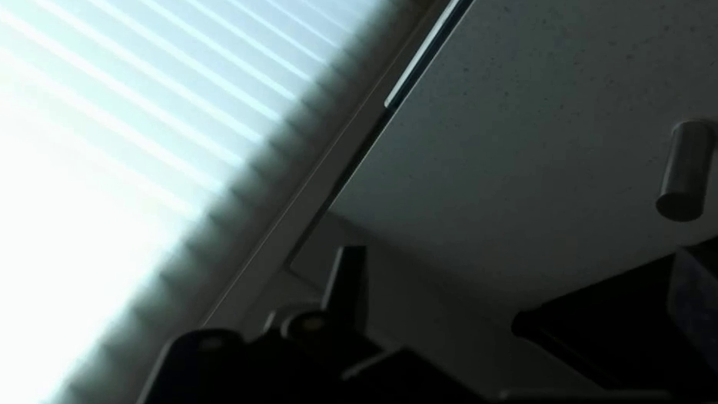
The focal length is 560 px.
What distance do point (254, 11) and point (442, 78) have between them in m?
0.61

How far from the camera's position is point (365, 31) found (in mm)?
1095

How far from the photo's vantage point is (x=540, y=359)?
0.83 metres

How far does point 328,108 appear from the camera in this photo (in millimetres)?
1001

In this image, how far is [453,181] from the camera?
0.62m

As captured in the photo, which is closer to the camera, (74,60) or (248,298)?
(248,298)

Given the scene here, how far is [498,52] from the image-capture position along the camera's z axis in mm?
463

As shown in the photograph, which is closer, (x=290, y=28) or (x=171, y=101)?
(x=171, y=101)

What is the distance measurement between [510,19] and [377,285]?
468 millimetres

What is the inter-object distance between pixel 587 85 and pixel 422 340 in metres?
0.47

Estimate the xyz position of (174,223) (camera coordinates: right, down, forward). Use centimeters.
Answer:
(-26.5, 3.1, 84.4)

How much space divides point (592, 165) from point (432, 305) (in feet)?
1.25

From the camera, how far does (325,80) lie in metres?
1.02

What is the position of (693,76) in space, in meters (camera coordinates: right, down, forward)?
(0.244, -0.092, 0.393)

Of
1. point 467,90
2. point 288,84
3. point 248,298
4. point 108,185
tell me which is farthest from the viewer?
point 288,84

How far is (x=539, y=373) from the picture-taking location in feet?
2.72

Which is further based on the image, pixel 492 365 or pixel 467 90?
pixel 492 365

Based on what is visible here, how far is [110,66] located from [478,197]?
0.61 metres

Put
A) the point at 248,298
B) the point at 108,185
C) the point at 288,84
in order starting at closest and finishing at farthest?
the point at 248,298, the point at 108,185, the point at 288,84

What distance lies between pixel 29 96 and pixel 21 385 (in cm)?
39.4

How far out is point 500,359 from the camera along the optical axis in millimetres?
819

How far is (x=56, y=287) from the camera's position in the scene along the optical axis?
76.8 cm

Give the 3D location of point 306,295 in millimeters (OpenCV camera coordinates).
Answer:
(-71, 130, 786)
